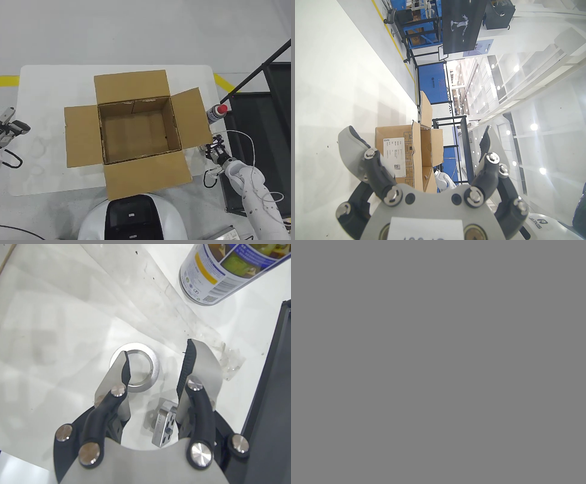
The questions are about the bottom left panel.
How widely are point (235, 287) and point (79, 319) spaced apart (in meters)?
0.153

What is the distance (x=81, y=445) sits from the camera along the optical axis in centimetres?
6.4

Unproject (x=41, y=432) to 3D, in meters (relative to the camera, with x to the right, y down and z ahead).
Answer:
(-0.104, 0.069, 0.151)

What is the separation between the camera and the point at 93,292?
0.152 m

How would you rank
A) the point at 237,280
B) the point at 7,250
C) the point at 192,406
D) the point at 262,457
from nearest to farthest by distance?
the point at 192,406 → the point at 237,280 → the point at 7,250 → the point at 262,457

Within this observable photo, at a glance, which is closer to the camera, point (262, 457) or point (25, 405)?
point (25, 405)

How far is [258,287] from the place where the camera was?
0.569 ft

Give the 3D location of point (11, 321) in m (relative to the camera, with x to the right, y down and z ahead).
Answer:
(-0.136, -0.043, 0.144)

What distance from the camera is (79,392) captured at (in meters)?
0.154

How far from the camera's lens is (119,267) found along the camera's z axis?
15.4 centimetres

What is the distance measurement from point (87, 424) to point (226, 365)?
16.0 centimetres

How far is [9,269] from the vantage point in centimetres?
14.1

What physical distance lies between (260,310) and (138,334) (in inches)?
6.36

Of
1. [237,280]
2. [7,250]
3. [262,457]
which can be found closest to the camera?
[237,280]

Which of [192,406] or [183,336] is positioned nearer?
[192,406]

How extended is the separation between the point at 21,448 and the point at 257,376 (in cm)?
27.5

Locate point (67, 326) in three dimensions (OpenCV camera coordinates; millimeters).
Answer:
(-81, -39, 150)

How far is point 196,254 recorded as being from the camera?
117 millimetres

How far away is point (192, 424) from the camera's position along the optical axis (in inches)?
2.83

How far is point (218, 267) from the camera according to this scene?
104mm

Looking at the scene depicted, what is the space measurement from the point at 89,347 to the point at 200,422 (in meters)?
0.127

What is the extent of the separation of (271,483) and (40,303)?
2.222ft

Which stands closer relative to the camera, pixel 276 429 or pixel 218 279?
pixel 218 279
